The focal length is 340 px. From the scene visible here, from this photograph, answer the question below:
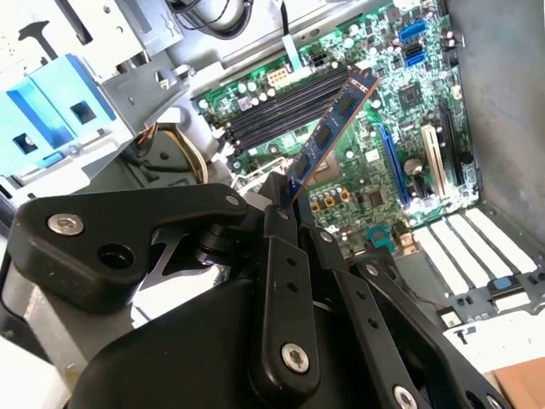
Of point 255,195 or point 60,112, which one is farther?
point 60,112

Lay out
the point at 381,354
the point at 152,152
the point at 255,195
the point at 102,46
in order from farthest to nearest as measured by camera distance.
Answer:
the point at 152,152
the point at 102,46
the point at 255,195
the point at 381,354

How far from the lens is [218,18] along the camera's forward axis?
11.30 inches

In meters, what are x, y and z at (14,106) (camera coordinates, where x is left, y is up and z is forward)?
(0.142, 0.054, 0.183)

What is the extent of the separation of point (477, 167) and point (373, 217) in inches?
4.97

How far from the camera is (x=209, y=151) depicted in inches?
14.52

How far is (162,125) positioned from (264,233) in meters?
0.274

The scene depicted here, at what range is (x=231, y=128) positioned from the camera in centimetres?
34.1

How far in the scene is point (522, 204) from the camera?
1.028 ft

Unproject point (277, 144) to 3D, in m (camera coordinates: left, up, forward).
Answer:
(-0.006, 0.063, 0.357)

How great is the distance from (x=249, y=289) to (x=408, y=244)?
1.152 ft

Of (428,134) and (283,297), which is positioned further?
(428,134)

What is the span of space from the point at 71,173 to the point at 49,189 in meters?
0.022

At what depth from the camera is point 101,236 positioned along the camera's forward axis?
7.1cm

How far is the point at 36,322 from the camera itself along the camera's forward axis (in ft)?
0.219

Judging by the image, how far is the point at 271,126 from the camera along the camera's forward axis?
34.1 centimetres

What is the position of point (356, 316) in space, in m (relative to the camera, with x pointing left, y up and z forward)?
(-0.020, -0.027, 0.081)

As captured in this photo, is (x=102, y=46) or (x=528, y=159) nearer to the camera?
(x=102, y=46)

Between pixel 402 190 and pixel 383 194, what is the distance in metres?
0.021

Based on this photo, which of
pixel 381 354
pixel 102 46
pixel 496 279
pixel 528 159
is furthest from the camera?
pixel 496 279

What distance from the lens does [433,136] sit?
1.112 ft

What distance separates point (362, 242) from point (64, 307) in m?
0.385

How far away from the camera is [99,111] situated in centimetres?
18.6
